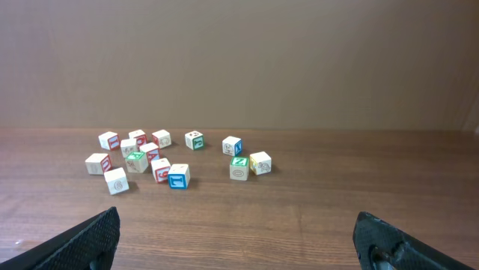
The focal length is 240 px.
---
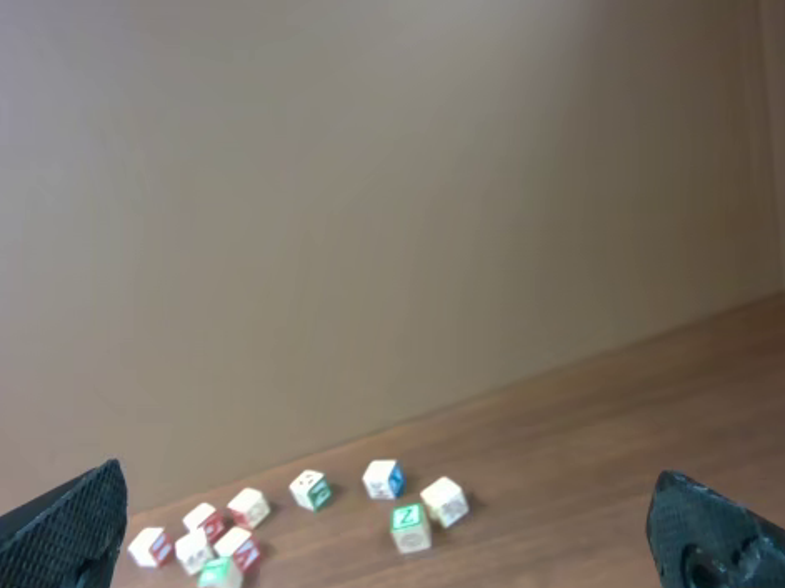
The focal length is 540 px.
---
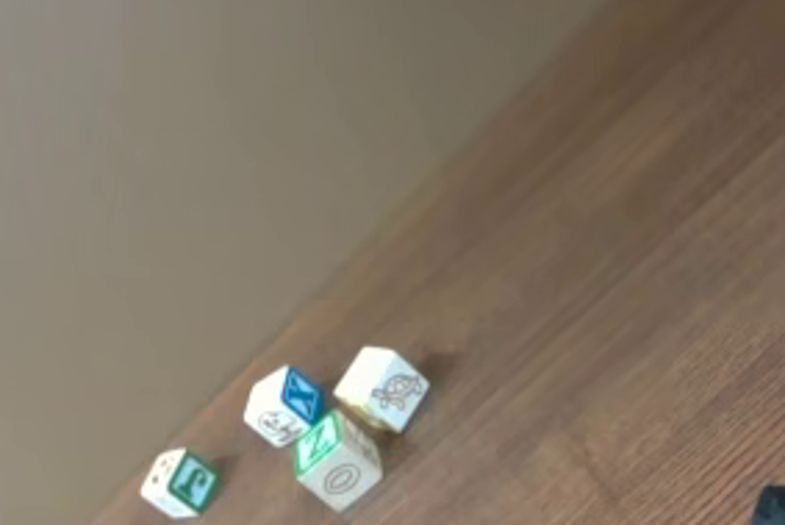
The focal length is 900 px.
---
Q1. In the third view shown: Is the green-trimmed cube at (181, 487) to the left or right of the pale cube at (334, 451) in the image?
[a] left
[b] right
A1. a

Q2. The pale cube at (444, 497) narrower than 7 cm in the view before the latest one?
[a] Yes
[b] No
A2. a

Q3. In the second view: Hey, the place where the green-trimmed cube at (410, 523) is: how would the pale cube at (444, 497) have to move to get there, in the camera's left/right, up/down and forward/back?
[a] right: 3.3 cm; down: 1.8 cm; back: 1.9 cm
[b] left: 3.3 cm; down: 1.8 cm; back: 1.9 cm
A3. b

